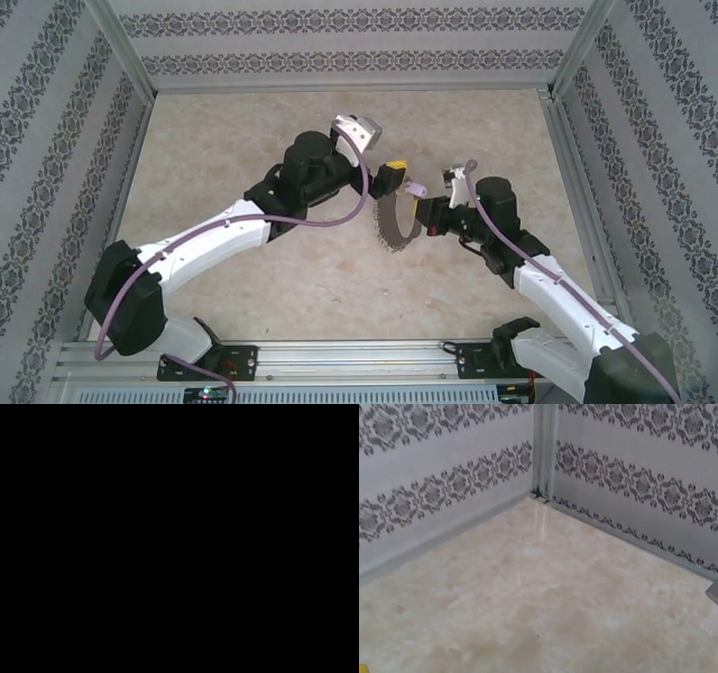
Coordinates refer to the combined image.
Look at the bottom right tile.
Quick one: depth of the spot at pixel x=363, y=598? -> 0.507 m
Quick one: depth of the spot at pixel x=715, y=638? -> 0.466 m
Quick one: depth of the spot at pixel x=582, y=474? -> 0.766 m
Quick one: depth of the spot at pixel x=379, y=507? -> 0.554 m
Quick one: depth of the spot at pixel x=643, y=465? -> 0.663 m
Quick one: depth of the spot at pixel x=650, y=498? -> 0.682 m
